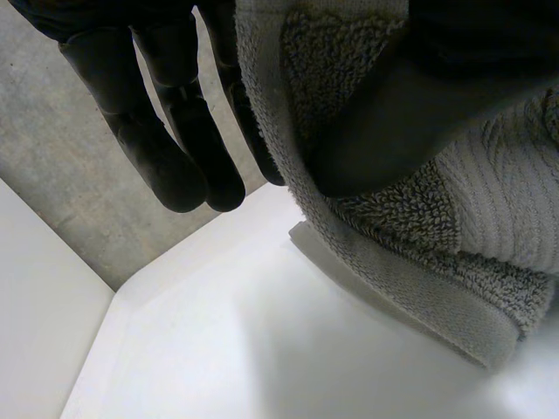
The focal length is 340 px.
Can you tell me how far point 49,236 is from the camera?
1.720 ft

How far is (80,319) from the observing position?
46.5 cm

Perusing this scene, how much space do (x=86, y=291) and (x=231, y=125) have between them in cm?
34.2

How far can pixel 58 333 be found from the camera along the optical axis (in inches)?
16.37

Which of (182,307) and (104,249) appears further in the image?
(104,249)

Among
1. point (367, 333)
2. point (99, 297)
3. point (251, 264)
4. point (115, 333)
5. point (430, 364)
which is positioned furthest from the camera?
point (99, 297)

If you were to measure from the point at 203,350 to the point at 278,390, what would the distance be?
9.9cm

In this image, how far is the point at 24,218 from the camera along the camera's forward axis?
496 mm

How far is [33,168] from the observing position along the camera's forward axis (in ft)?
1.692

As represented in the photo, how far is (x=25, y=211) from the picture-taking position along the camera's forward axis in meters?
0.508

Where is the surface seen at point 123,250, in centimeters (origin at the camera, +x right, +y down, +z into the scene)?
(-26.7, 6.4, 58.2)

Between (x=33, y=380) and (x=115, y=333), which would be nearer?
(x=33, y=380)

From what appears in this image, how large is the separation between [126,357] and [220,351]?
0.148 metres

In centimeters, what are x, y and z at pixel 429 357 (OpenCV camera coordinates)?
(7.3, 7.1, 16.6)

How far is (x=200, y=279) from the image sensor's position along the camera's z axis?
0.403 meters

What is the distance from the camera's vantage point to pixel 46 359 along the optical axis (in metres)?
0.375

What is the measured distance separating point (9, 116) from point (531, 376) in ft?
2.086
